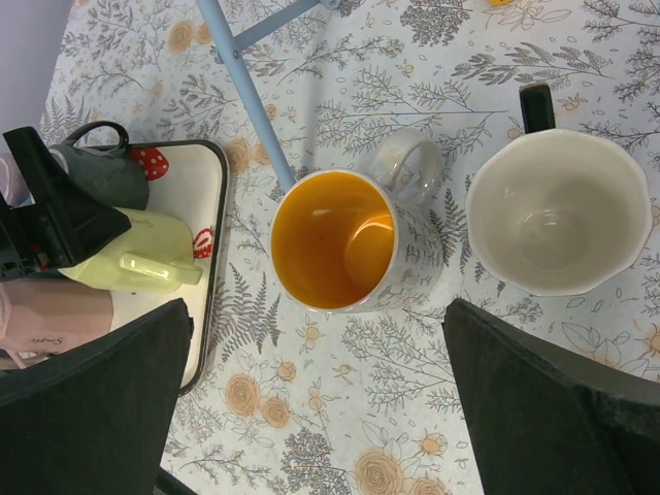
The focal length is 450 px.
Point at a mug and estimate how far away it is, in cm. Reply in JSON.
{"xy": [559, 208], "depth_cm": 30.9}
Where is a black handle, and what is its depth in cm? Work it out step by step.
Position in the image: (537, 110)
Edge pixels: (533, 84), (540, 130)
Size in the image = √((540 − 533)² + (130 − 84)²) = 47 px
Real size ≈ 2.6 cm
Depth = focal length × real size ÷ size in the image = 450 × 2.6 ÷ 47 = 24.9 cm
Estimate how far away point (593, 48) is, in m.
0.316
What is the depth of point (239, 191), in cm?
45.4
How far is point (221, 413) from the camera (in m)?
0.437
